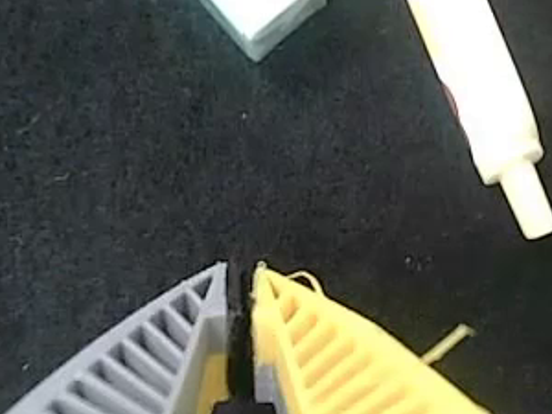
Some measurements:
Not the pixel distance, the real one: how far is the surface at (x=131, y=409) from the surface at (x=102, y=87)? 79 millimetres
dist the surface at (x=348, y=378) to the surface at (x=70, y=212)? 75 millimetres
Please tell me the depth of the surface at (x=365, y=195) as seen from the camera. 156 millimetres
